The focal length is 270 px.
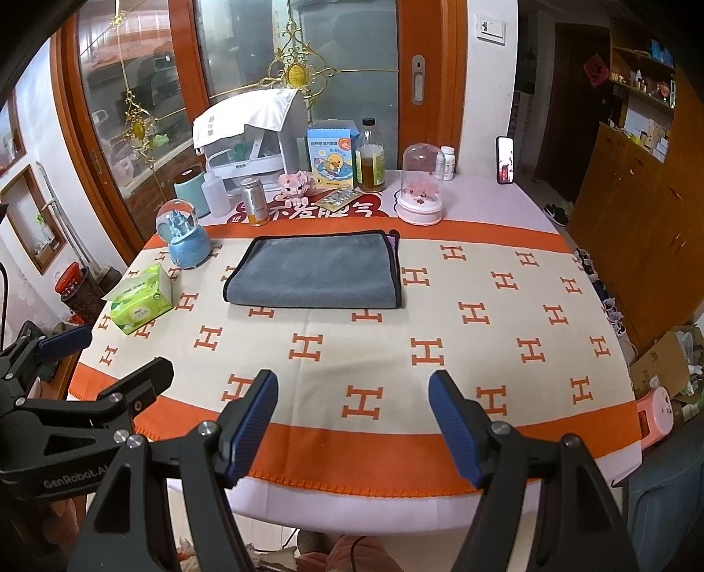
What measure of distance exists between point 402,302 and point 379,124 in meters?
0.660

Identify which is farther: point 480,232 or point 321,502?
point 480,232

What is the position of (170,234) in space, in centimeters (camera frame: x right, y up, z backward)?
(-39.4, 14.7, -47.2)

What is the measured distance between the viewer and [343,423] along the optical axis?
0.312m

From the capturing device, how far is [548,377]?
0.321 metres

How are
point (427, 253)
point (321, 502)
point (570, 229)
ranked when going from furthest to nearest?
point (570, 229), point (427, 253), point (321, 502)

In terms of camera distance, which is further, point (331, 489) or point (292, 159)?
point (292, 159)

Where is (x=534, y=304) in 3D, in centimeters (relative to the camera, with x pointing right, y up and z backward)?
(32.9, -0.4, -40.9)

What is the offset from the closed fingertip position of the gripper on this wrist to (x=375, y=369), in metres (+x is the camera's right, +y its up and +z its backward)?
(0.030, -0.055, -0.229)

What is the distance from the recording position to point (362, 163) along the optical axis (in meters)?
0.611

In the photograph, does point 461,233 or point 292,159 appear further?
point 292,159

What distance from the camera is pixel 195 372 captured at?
14.22 inches

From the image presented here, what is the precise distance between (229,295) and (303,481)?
312mm

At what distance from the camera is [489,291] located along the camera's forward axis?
17.10 inches

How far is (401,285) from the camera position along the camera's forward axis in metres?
0.452

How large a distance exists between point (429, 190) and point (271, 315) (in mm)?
404

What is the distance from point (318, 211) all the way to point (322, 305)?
0.306 m

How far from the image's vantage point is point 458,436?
0.287ft

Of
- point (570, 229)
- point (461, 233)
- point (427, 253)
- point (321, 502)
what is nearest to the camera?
point (321, 502)

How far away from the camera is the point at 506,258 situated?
0.487 metres

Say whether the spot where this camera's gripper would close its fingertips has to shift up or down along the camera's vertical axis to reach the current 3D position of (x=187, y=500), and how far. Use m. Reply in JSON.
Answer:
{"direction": "down", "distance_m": 0.019}

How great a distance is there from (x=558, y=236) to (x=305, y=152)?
0.795 m

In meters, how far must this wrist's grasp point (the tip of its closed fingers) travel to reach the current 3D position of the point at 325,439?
0.217

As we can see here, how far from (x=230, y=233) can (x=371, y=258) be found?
360 mm

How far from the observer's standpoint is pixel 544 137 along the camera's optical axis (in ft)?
7.094

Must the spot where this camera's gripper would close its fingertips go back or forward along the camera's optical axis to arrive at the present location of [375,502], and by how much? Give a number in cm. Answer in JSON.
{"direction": "forward", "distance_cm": 11.6}

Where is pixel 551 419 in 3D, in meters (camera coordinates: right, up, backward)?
(0.283, -0.166, -0.278)
